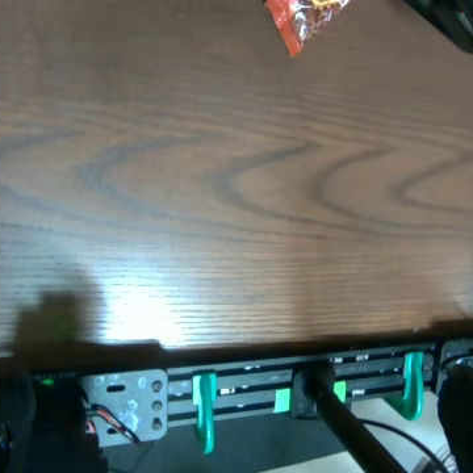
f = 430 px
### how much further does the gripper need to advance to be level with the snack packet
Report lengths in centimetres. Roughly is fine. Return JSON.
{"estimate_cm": 36}

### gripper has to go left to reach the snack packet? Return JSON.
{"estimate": false}

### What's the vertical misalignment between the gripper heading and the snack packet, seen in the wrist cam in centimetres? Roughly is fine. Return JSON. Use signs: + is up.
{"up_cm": 8}

